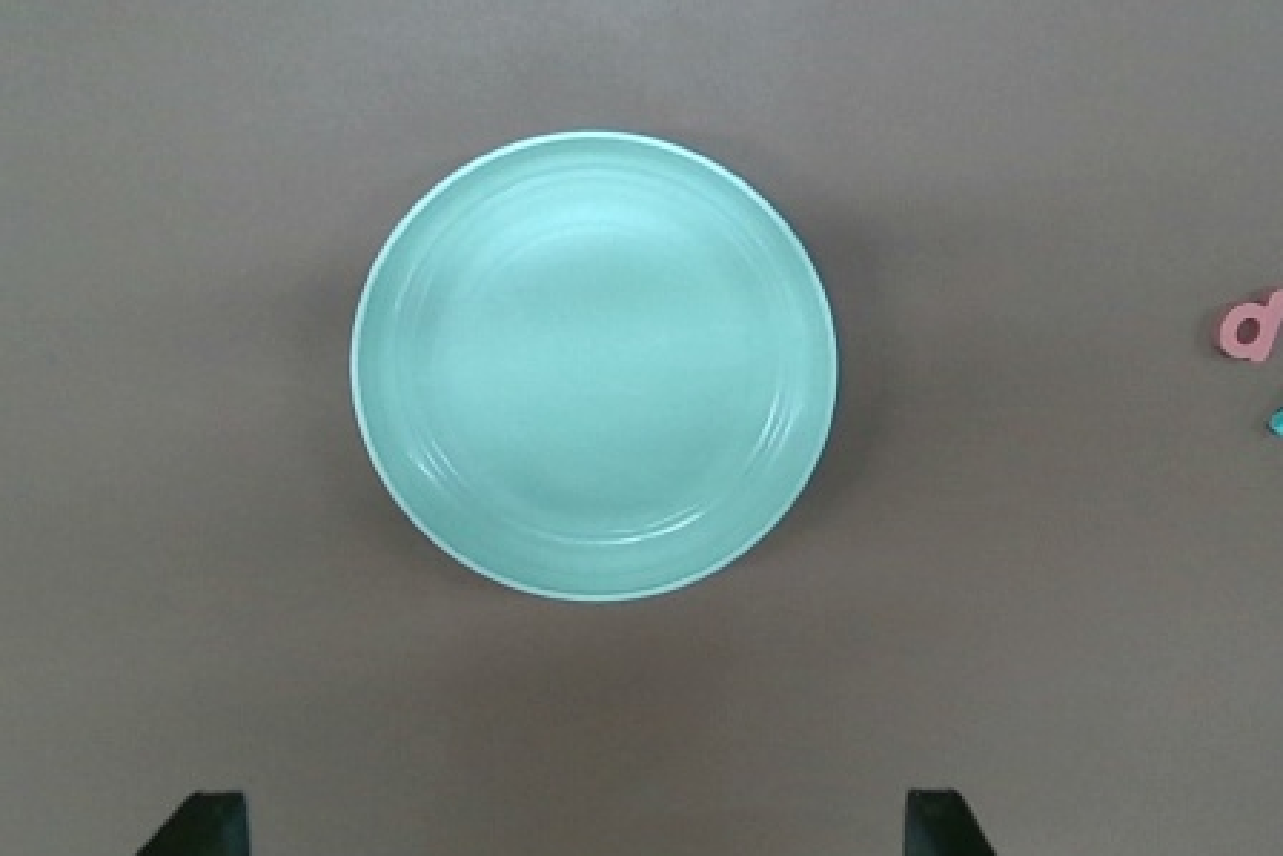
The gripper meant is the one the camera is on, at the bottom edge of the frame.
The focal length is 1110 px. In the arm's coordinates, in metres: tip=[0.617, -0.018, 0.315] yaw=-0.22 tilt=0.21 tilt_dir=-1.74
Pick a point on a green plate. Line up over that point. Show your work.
Green plate: at (594, 362)
Where the gripper would land: (616, 326)
Gap right in the image ~ -0.010 m
Gap up in the image ~ -0.015 m
Image right, in the arm's axes = (cos(yaw), sin(yaw)) = (cos(-0.22), sin(-0.22)) = (0.976, -0.218)
Image up, in the arm's axes = (-sin(yaw), cos(yaw)) = (0.218, 0.976)
Move = gap right * image right + gap up * image up = -0.010 * (0.976, -0.218) + (-0.015) * (0.218, 0.976) = (-0.013, -0.012) m
Target = tip + move = (0.617, -0.018) + (-0.013, -0.012) = (0.604, -0.030) m
Distance to move = sqrt((-0.013)**2 + (-0.012)**2) = 0.018 m
Lined up before the move (within 0.02 m)? 0.018 < 0.02, so yes
